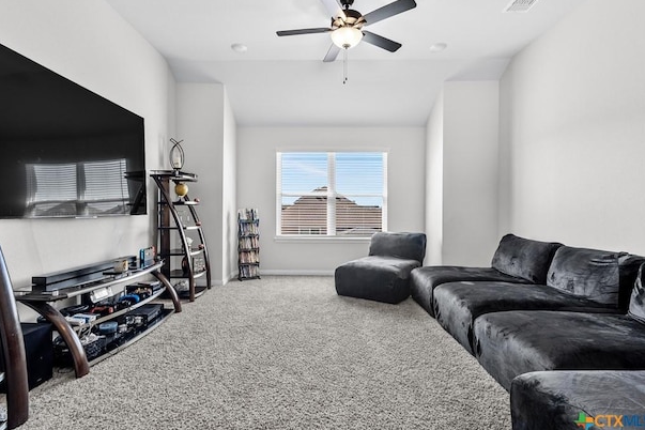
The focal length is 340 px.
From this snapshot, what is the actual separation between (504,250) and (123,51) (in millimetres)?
4173

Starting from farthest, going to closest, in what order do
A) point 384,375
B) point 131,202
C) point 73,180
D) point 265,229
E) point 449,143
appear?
point 265,229, point 449,143, point 131,202, point 73,180, point 384,375

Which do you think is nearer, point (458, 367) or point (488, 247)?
point (458, 367)

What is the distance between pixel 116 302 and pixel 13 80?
1.59 m

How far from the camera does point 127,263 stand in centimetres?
269

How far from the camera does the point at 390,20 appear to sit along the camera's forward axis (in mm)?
3246

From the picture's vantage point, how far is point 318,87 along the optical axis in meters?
4.59

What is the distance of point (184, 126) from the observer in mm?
4467

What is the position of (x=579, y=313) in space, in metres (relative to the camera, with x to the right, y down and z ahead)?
(1.50, 0.58, 2.01)

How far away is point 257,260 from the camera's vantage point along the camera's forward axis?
16.2 feet

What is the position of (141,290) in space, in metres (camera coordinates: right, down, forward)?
(-1.64, 0.69, 3.13)

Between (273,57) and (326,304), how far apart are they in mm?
2899

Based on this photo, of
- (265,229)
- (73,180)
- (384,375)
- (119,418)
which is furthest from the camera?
(265,229)

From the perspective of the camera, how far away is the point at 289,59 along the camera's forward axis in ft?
13.5

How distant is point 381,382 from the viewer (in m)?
1.90

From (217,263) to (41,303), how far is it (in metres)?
2.54

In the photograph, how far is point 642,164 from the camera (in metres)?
2.34

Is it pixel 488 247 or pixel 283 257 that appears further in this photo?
pixel 283 257

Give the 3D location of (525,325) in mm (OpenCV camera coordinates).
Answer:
(1086, 592, 1833)

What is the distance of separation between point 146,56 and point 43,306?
2816 millimetres

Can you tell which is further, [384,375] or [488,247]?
[488,247]

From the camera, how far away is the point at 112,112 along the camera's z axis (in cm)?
294

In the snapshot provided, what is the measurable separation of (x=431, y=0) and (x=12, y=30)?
3.02m
